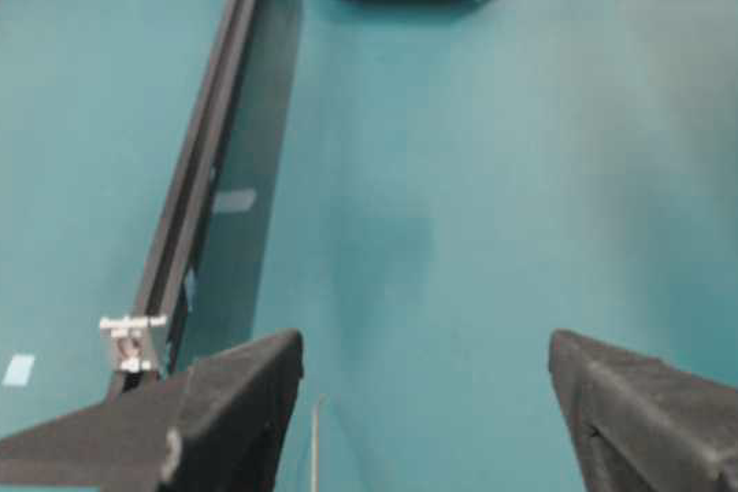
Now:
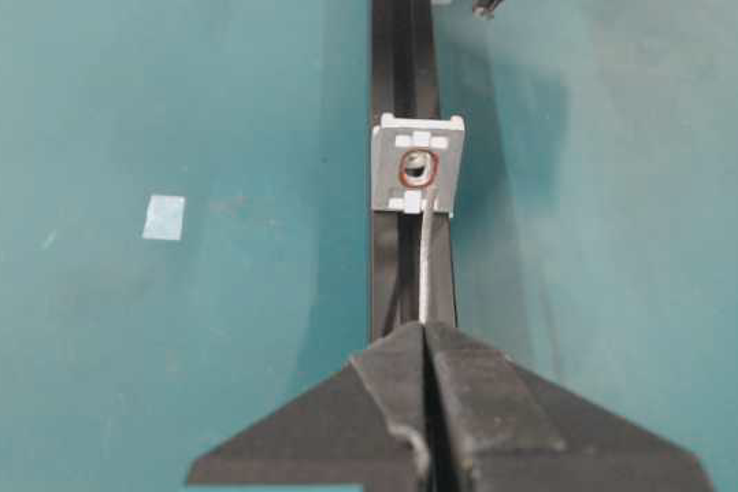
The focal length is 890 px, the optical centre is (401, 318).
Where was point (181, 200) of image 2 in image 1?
[33, 358]
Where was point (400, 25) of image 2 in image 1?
[173, 243]
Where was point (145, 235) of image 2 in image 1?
[4, 381]
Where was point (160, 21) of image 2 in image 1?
[46, 234]
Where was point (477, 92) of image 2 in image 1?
[248, 275]
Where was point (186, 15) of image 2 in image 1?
[65, 229]
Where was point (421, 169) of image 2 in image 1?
[135, 347]
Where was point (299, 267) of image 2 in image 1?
[96, 402]
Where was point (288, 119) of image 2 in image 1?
[114, 301]
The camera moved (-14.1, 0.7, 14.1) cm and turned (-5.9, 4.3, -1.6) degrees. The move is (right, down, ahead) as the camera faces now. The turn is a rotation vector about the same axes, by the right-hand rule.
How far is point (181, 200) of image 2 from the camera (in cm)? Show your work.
Match in image 1: (33, 358)
Lens distortion: small
Without the rotation = (33, 358) rotated by (5.9, -4.3, 1.6) degrees = (-48, 254)
Shift in x = -48 - 181 = -229 px
Pixels from centre = -48 - 401 = -449 px
Depth = (focal length * move right - pixels from centre * move ahead) / shift = (890 * (-14.1) - (-449) * 14.1) / (-229) = (-12549 - (-6330.9)) / (-229) = -6218.1 / (-229) = 27.2 cm
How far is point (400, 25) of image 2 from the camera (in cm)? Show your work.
Match in image 1: (173, 243)
Lens distortion: small
Without the rotation = (173, 243) rotated by (5.9, -4.3, 1.6) degrees = (100, 139)
Shift in x = 100 - 400 = -300 px
Pixels from centre = 100 - 401 = -301 px
Depth = (focal length * move right - pixels from centre * move ahead) / shift = (890 * (-14.1) - (-301) * 14.1) / (-300) = (-12549 - (-4244.1)) / (-300) = -8304.9 / (-300) = 27.7 cm
